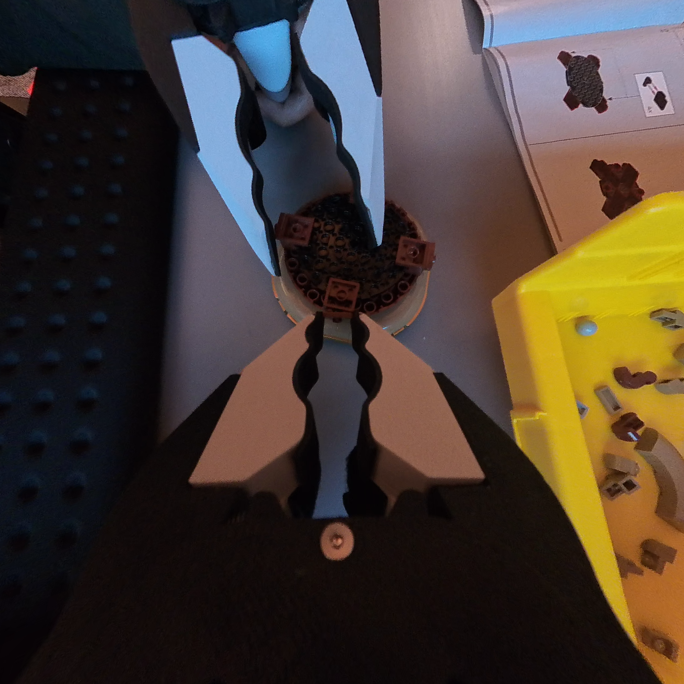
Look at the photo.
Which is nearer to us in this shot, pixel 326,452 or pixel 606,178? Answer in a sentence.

Between pixel 326,452 and pixel 606,178, the lens is nearest to pixel 326,452.

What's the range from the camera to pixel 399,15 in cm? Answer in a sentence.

In this image, the depth of pixel 399,15 is roughly 24.4cm.

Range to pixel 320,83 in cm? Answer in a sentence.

The range from the camera to pixel 320,83 is 12.7cm.

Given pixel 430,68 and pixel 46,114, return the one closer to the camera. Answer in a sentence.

Comparing pixel 430,68 with pixel 46,114, the nearer to the camera is pixel 46,114.

